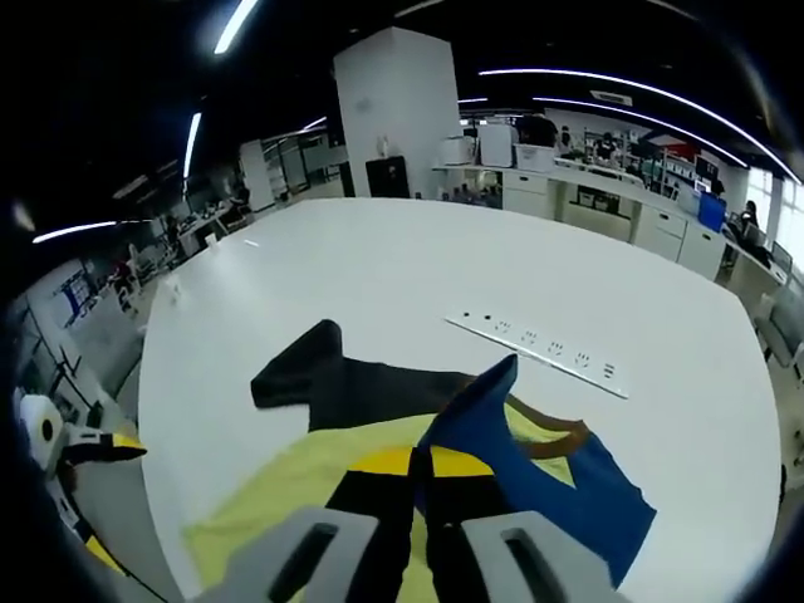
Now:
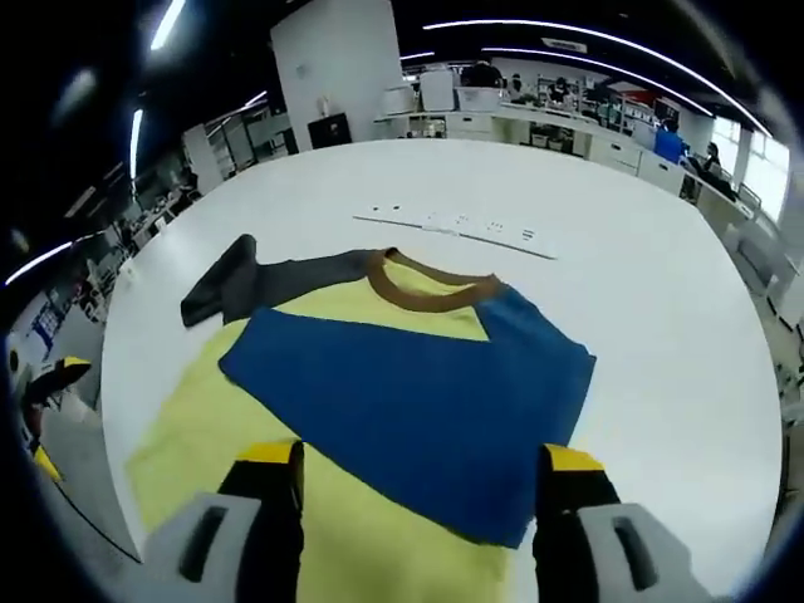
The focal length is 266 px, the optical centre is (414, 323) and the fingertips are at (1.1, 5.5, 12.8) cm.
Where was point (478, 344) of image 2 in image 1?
[566, 491]
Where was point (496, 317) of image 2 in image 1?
[582, 466]
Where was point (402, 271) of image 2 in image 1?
[510, 413]
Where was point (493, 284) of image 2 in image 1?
[583, 434]
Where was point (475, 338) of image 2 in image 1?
[565, 484]
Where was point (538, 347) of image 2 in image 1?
[609, 493]
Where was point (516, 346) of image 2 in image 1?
[596, 493]
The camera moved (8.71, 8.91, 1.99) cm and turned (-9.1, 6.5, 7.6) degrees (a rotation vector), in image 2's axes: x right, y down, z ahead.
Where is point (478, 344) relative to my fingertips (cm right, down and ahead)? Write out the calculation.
In image 1: (566, 491)
Lens distortion: too large to triangulate
Estimated depth ≈ 19.4 cm
Right of the camera = (x - centre x) · depth / focal length = (478 - 414) · 19.4 / 266 = 4.7 cm
Down from the camera = (y - centre y) · depth / focal length = (344 - 323) · 19.4 / 266 = 1.5 cm
Offset = (right, down, depth) - fingertips = (4.7, 1.5, 19.4) - (1.1, 5.5, 12.8) = (3.6, -4.0, 6.6) cm
Between the fingers? no
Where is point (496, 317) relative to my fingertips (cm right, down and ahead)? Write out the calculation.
In image 1: (582, 466)
Lens distortion: too large to triangulate
Estimated depth ≈ 21.0 cm
Right of the camera ≈ 6.7 cm
Down from the camera ≈ -0.5 cm
Offset = (right, down, depth) - fingertips = (6.7, -0.5, 21.0) - (1.1, 5.5, 12.8) = (5.6, -6.0, 8.2) cm
Between the fingers? no
